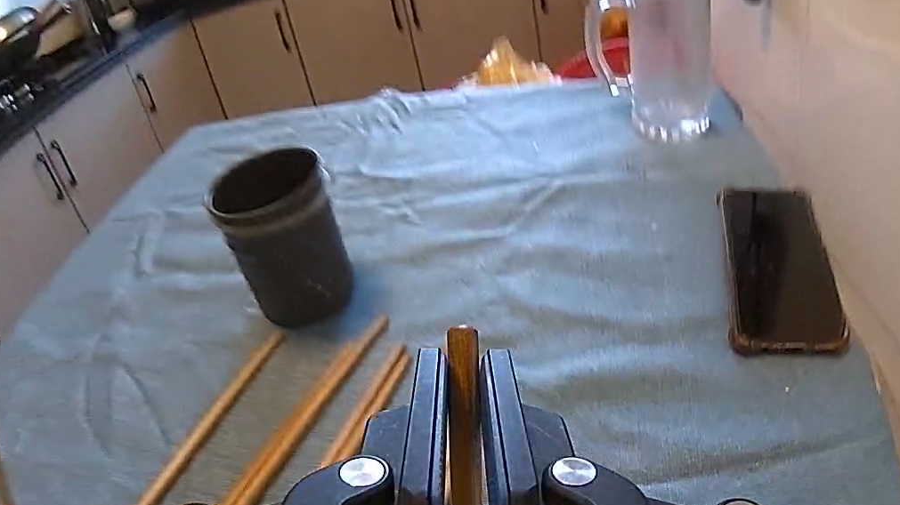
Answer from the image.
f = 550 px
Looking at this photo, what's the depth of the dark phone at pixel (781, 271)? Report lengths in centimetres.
32 centimetres.

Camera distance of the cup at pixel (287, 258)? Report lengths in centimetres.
33 centimetres.

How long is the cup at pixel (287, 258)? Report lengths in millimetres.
126 millimetres.

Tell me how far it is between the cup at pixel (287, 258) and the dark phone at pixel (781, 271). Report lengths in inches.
13 inches.

